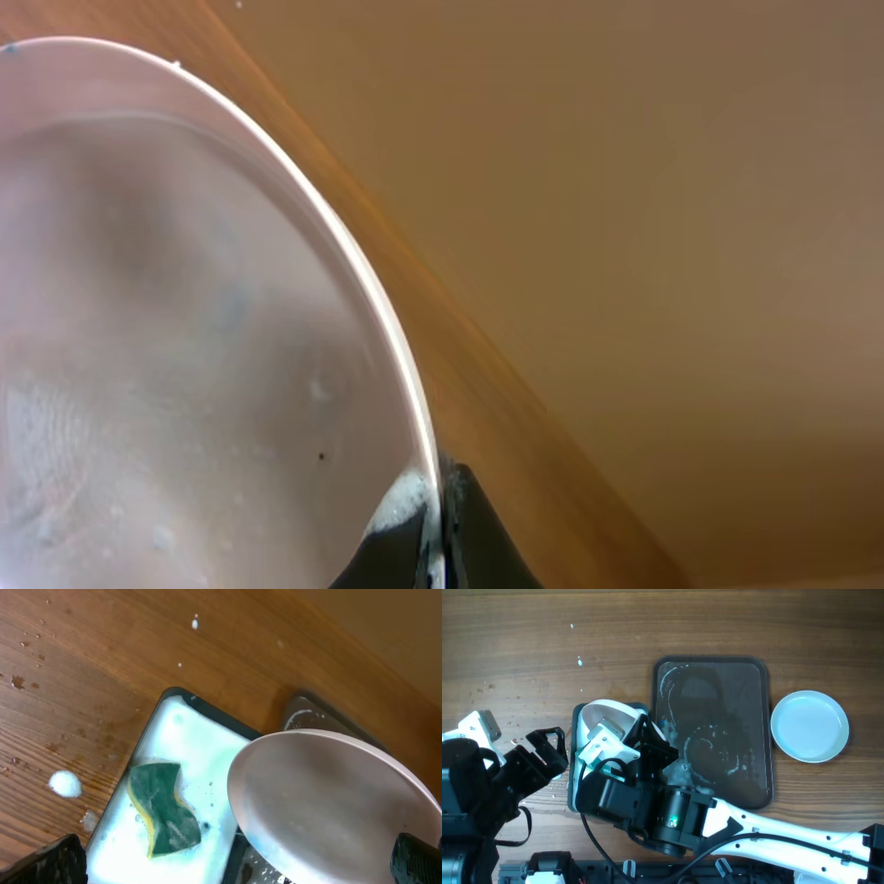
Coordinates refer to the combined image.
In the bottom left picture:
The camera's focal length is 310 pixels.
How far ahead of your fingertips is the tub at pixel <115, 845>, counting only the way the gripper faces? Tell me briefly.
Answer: Approximately 20.3 centimeters.
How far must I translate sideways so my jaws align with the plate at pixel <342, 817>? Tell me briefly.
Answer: About 8.4 centimeters to the right, I think.
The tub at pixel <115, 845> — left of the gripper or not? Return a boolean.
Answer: True
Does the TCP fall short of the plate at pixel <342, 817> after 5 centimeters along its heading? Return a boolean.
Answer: True
